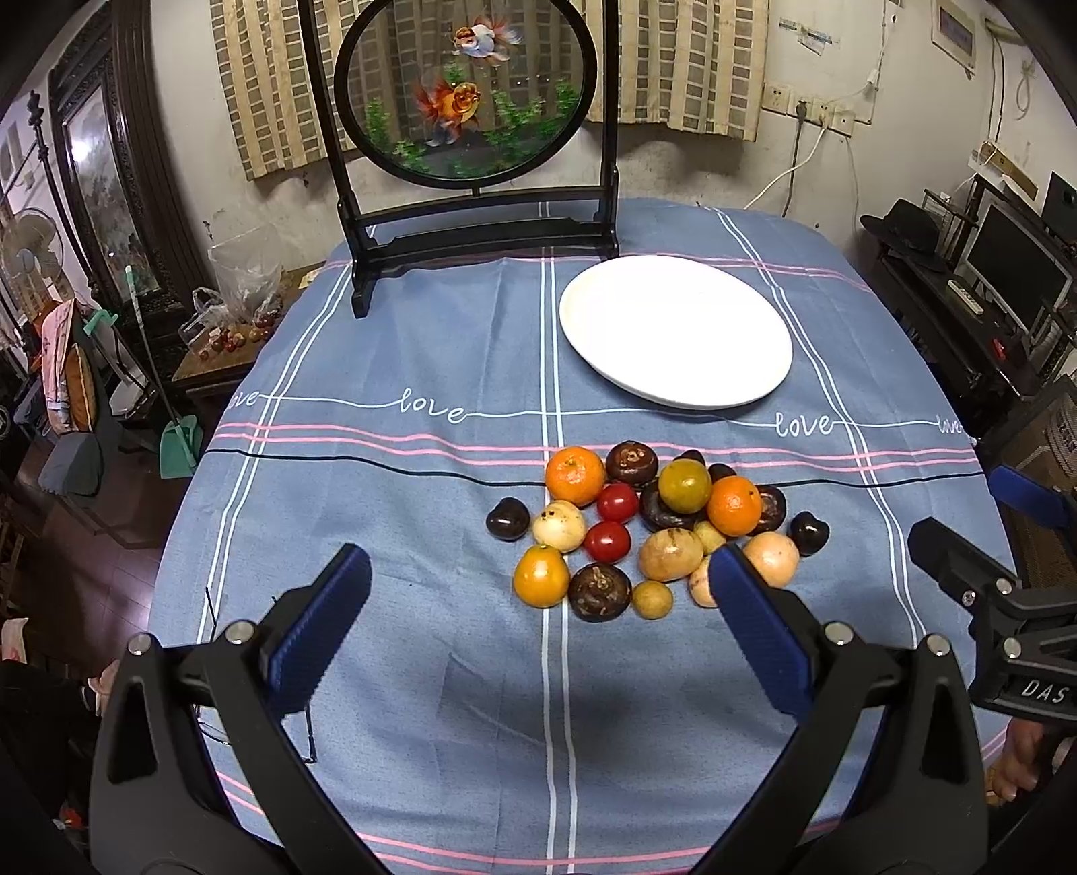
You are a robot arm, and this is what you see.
Q: With the least rotation, the arm should get the black stand located at (375, 259) off the edge of the image. Should the camera yaw left or right?
A. right
B. left
A: A. right
Q: Would someone who claims the black stand located at (375, 259) lies left of the image centre be mistaken?
A. yes
B. no
A: B. no
